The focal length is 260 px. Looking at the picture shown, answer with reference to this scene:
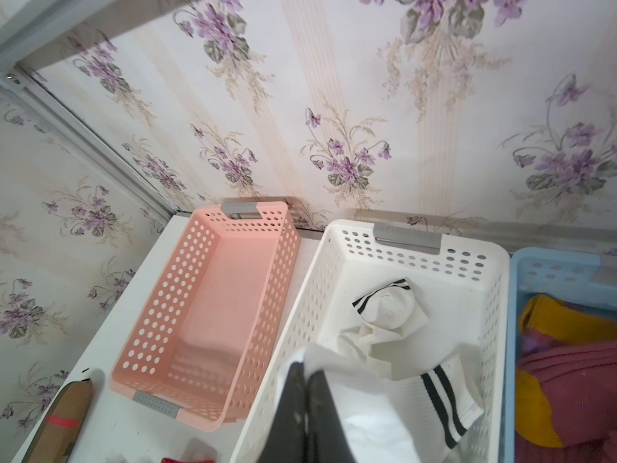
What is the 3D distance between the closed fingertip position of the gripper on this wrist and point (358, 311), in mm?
279

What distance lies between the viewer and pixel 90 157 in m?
0.534

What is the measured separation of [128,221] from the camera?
63.2 centimetres

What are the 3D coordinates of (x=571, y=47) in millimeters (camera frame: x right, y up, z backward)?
(194, 127, -195)

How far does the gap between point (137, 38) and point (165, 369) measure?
1.485ft

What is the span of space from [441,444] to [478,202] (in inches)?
10.08

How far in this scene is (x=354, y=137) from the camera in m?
0.321

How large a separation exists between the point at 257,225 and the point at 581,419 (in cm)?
44.8

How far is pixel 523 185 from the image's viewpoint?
0.957 feet

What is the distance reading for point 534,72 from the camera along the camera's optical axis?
21.3 cm

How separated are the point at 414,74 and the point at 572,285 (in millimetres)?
256

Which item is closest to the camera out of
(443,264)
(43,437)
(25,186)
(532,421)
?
(532,421)

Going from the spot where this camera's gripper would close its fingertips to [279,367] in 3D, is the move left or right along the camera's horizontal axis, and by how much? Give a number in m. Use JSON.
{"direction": "left", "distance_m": 0.032}

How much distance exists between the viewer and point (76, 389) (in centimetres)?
43.8

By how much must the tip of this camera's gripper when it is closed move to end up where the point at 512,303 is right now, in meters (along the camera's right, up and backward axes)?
(0.191, -0.013, -0.150)

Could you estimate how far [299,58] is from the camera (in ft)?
0.883

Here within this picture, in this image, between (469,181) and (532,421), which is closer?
(532,421)

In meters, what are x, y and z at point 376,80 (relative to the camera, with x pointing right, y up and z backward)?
(0.068, 0.141, -0.262)

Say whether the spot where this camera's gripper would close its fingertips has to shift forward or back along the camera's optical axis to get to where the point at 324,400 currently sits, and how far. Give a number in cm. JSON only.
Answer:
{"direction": "back", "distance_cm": 2.1}

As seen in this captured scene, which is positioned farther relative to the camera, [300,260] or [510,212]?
[300,260]

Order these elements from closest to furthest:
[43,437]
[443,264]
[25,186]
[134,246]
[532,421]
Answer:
[532,421] < [443,264] < [43,437] < [25,186] < [134,246]

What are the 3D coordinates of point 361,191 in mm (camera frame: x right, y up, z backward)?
(79, 56, -387)

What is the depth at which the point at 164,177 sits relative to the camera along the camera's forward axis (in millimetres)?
579

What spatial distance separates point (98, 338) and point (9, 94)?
445 millimetres

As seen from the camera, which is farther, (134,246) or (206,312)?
(134,246)

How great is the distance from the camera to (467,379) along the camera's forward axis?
10.46 inches

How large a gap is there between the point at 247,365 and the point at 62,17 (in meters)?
0.401
